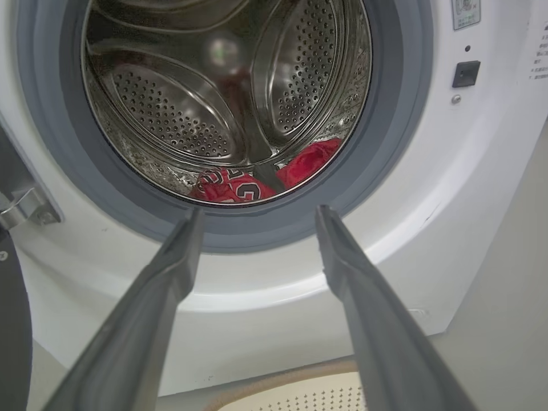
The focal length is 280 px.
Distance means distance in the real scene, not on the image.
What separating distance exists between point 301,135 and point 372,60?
38.3 centimetres

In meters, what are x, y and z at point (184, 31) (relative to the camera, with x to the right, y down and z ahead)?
(-0.168, -0.325, 0.509)

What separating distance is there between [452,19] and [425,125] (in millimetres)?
96

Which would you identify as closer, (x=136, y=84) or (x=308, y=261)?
(x=308, y=261)

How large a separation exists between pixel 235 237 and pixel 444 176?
0.249m

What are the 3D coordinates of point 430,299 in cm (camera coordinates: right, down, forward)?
(24.6, 14.9, 45.4)

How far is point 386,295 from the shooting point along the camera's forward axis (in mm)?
67

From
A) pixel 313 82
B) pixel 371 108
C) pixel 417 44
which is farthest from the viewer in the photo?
pixel 313 82

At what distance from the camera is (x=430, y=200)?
1.106 ft

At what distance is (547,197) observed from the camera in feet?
2.670

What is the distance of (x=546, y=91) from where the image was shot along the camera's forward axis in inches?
10.50

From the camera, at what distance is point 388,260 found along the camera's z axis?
37.0 cm

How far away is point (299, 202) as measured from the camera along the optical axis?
0.371 metres

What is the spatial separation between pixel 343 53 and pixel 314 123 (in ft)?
0.519

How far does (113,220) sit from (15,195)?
84 millimetres

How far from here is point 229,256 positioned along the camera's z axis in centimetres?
34.7

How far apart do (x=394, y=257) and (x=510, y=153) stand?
0.561ft

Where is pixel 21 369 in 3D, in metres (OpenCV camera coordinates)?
(-0.215, 0.140, 0.227)

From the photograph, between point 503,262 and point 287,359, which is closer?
point 287,359

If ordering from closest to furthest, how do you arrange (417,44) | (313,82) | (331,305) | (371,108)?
(417,44), (371,108), (331,305), (313,82)

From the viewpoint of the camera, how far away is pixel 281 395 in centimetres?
39.0

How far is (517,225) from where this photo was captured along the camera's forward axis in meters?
0.749
